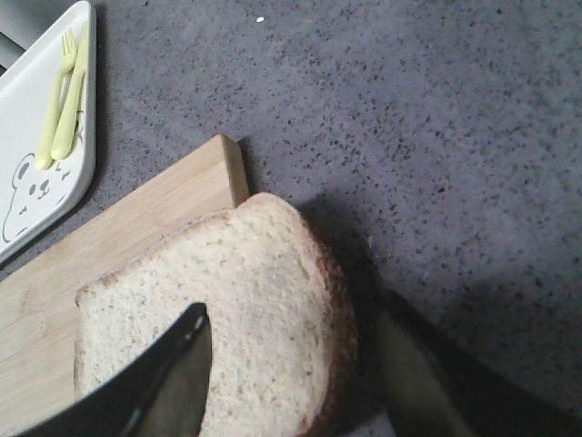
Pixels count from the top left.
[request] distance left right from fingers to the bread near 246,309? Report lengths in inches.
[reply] 0.8 in to the left
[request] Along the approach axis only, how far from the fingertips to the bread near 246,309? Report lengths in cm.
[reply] about 4.8 cm
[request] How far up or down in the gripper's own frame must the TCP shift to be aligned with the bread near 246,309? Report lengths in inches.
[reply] 1.0 in down
